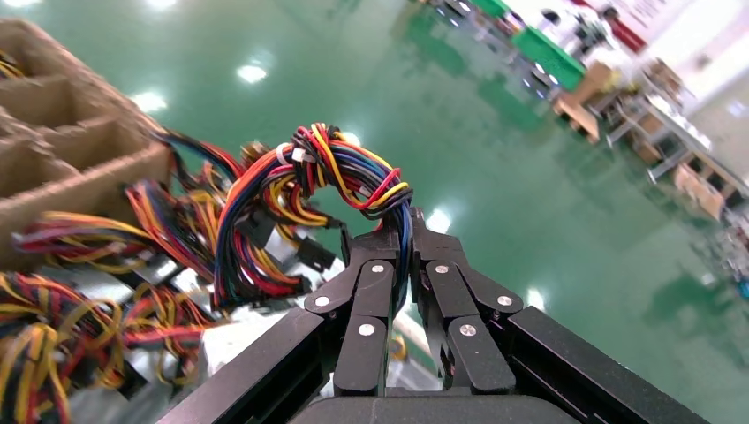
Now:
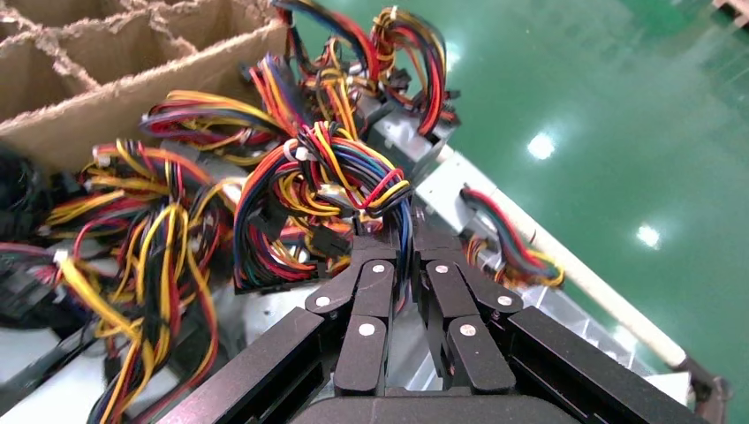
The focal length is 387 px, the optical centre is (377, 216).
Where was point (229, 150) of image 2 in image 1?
[102, 261]
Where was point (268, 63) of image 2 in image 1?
[143, 185]
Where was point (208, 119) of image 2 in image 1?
[83, 236]
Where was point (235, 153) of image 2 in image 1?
[108, 263]
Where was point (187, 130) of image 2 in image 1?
[63, 244]
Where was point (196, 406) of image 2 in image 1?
on the gripper
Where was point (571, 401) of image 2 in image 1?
on the gripper
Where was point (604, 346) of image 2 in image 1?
hidden
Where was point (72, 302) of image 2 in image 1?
out of view
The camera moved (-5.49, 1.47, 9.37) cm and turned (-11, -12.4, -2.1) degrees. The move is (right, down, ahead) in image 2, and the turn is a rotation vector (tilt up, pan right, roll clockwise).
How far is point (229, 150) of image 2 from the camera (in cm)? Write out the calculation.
Match in image 1: (102, 261)
Lens distortion: small
With the camera's turn undone = (102, 261) rotated by (11, 12.4, 2.1) degrees = (213, 178)
Parallax in y = 178 - 150 = 28 px
Pixels from centre = 178 - 216 = -38 px
Depth = (focal length * move down - pixels from centre * move ahead) / parallax = (387 * 1.47 - (-38) * 9.37) / 28 = (568.89 - (-356.06)) / 28 = 924.95 / 28 = 33.0 cm
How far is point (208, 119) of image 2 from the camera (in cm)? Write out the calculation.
Match in image 1: (83, 236)
Lens distortion: small
With the camera's turn undone = (83, 236) rotated by (11, 12.4, 2.1) degrees = (197, 155)
Parallax in y = 155 - 119 = 36 px
Pixels from centre = 155 - 216 = -61 px
Depth = (focal length * move down - pixels from centre * move ahead) / parallax = (387 * 1.47 - (-61) * 9.37) / 36 = (568.89 - (-571.57)) / 36 = 1140.46 / 36 = 31.7 cm
